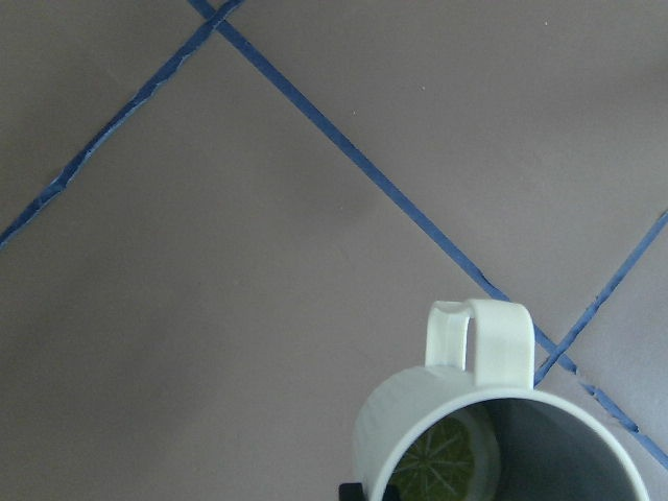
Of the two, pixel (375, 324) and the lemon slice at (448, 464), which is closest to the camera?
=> The lemon slice at (448, 464).
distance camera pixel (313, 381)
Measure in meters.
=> 0.392 meters.
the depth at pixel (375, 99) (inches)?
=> 15.0 inches.
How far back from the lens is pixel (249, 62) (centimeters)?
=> 35.9 centimeters.
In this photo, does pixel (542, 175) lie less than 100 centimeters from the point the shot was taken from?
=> Yes.
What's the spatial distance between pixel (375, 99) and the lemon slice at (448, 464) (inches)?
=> 10.6 inches.
